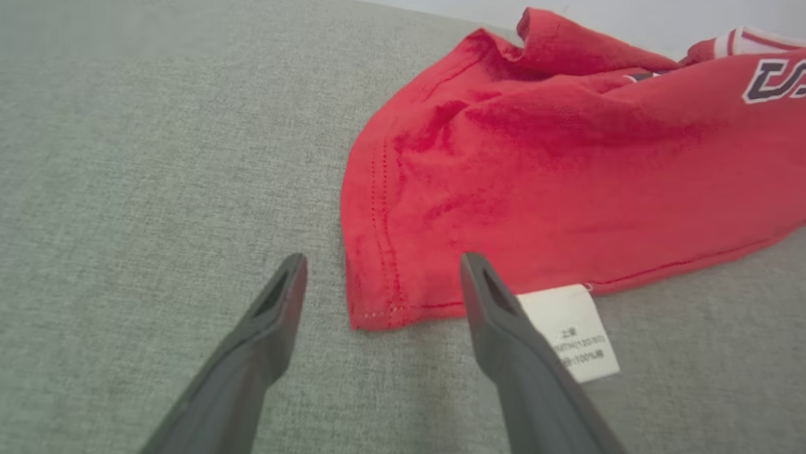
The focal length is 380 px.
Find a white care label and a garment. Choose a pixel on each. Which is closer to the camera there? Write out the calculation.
White care label: at (561, 311), depth ≈ 13.7 cm
Garment: at (589, 160), depth ≈ 18.4 cm
Depths: 13.7 < 18.4
Answer: white care label
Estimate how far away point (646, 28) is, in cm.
51.5
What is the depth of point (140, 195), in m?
0.148
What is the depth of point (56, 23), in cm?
22.2
